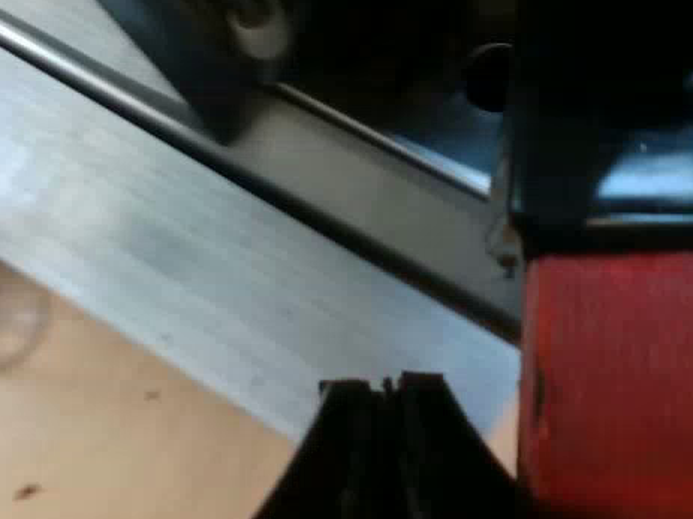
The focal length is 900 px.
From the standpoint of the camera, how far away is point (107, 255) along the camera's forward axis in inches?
9.73

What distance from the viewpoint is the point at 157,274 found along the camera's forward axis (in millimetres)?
244

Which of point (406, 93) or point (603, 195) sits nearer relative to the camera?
point (603, 195)

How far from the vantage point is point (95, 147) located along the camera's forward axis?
0.253 metres

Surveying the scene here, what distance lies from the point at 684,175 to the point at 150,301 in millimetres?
187

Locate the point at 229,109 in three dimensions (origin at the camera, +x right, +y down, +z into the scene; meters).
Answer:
(-0.031, -0.039, 0.239)

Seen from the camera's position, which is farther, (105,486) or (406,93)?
(105,486)

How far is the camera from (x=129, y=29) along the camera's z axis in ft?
0.620

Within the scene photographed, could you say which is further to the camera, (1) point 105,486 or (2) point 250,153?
(1) point 105,486

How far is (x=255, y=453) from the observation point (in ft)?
0.932

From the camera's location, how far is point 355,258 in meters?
0.239

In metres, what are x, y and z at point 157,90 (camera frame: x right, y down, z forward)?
(-0.051, -0.046, 0.248)

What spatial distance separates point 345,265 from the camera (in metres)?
0.239

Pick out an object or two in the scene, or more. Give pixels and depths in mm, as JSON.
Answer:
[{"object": "handle", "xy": [639, 157], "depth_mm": 76}, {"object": "espresso machine", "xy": [166, 255], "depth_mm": 245}]

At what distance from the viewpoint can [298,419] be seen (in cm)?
23.3

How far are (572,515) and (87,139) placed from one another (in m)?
0.208
